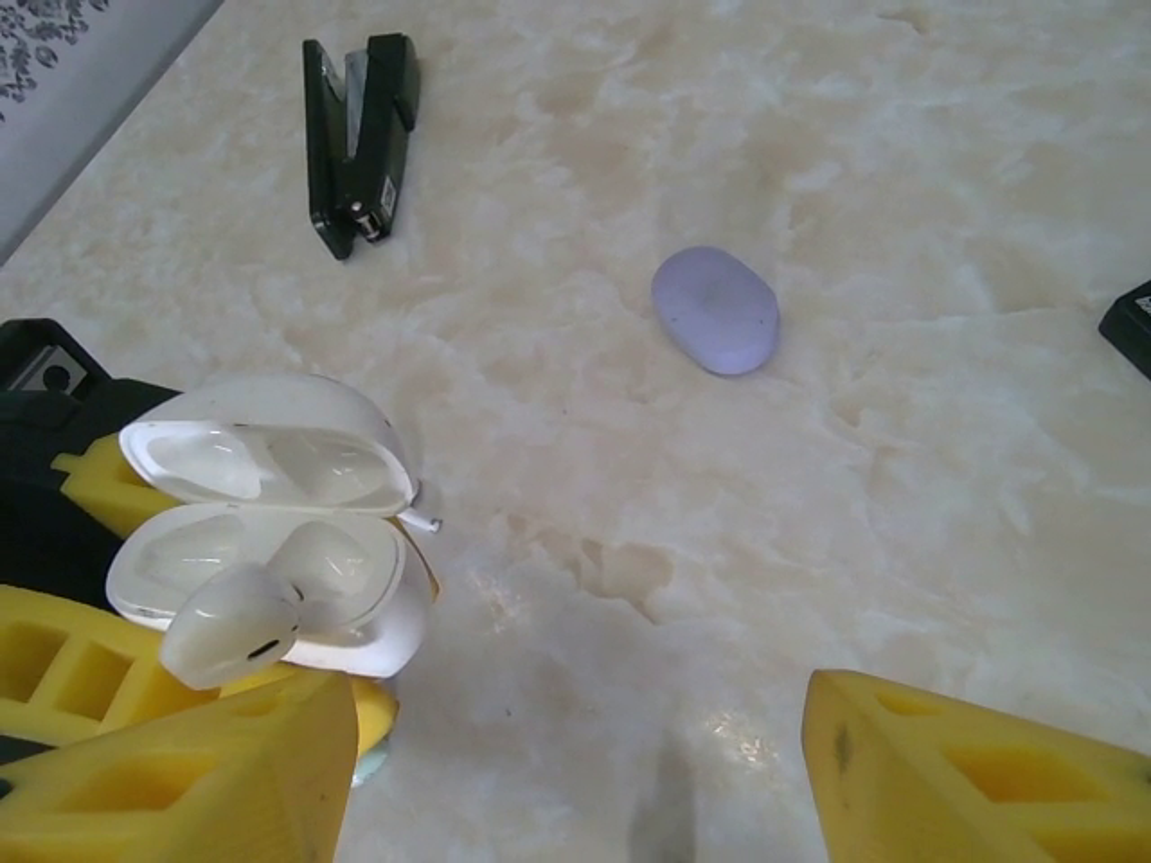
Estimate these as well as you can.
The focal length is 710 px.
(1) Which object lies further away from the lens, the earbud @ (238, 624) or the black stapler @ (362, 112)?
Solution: The black stapler.
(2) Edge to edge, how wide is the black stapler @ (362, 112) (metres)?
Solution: 0.056m.
